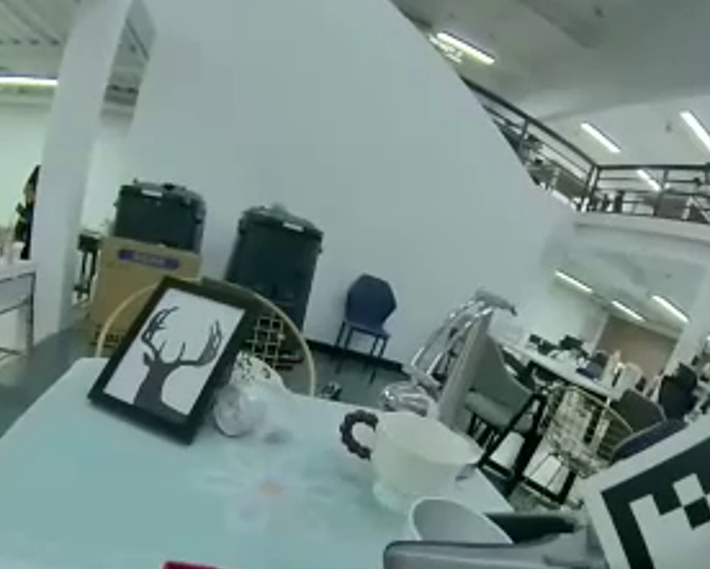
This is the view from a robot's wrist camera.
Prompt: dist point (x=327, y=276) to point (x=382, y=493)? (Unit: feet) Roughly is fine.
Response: 10

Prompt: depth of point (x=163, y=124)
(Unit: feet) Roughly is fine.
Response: 9

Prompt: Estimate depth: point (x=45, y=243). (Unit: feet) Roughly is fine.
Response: 7

